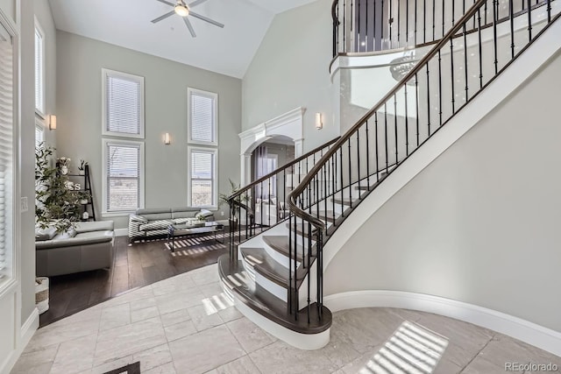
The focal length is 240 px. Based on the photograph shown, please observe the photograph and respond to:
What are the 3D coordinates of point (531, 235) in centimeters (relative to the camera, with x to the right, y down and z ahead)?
(204, 39, 196)

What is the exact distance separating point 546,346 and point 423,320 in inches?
32.4

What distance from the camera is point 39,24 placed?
13.7 feet

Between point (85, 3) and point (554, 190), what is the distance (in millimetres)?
7779

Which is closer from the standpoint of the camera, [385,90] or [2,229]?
[2,229]

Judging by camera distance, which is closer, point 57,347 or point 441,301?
point 57,347

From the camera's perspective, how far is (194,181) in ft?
22.5

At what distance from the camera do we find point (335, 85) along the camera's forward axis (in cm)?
405

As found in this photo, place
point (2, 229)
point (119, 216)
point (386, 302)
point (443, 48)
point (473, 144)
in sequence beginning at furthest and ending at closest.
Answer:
point (119, 216), point (443, 48), point (386, 302), point (473, 144), point (2, 229)

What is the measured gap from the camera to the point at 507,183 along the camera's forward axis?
2047 millimetres

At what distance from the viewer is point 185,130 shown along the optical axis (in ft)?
22.0

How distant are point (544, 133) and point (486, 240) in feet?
3.16

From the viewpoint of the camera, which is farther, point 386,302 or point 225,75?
point 225,75

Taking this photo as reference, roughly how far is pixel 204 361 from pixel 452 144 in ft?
9.13

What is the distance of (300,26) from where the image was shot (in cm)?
517

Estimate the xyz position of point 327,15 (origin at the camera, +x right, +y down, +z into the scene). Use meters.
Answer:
(0.88, -3.21, 4.51)

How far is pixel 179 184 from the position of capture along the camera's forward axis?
6625 millimetres

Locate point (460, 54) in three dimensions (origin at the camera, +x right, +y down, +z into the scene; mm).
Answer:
(2435, -1790, 3266)

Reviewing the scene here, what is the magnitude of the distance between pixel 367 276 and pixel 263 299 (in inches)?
44.0

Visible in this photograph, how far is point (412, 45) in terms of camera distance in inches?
158

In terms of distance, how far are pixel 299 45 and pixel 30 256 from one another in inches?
213

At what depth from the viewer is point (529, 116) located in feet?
6.30

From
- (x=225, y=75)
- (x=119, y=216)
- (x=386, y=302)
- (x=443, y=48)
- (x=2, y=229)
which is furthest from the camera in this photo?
(x=225, y=75)
